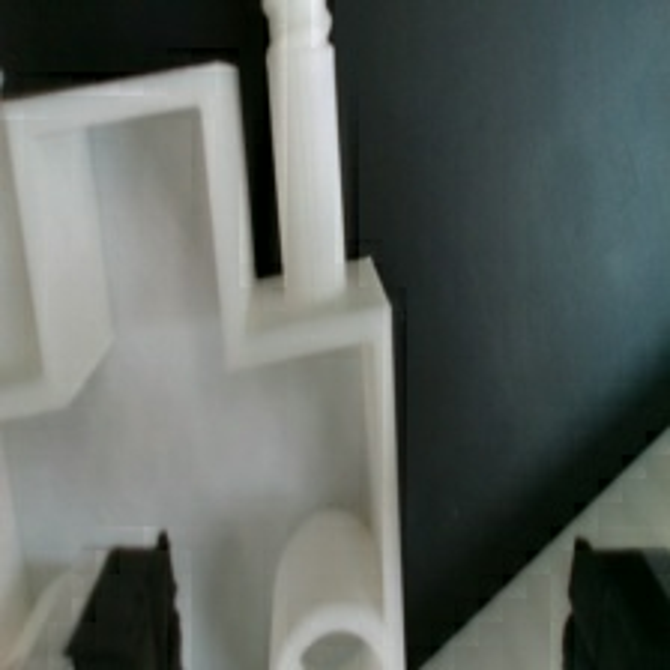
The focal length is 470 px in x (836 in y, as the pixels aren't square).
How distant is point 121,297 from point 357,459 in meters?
0.07

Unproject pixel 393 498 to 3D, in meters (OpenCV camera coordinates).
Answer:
(0.012, 0.021, 0.106)

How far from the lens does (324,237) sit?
10.7cm

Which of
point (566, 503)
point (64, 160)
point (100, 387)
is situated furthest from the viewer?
point (566, 503)

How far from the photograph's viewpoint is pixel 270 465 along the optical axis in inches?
5.18

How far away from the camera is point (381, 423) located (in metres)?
0.10

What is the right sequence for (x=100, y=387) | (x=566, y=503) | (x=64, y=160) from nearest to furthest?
(x=64, y=160) < (x=100, y=387) < (x=566, y=503)

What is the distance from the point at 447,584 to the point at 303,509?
47mm

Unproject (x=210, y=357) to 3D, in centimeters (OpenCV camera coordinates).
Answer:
(-3.4, 0.4, 12.6)

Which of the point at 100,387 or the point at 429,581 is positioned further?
the point at 429,581

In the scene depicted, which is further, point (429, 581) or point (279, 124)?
point (429, 581)

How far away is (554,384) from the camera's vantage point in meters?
0.14

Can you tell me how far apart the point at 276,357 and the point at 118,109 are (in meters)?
0.04

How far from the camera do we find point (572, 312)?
13.5cm

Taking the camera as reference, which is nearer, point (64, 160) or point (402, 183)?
point (64, 160)

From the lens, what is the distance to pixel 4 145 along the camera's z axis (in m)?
0.10

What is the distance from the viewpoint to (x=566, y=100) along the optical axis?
126 millimetres

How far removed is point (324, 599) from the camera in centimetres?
11.1

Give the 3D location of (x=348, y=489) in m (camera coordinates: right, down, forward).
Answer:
(0.002, 0.026, 0.134)

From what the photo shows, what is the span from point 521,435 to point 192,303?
0.315ft

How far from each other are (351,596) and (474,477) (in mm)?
49

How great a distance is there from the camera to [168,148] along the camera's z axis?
11.7 cm

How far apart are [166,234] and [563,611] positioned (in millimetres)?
121
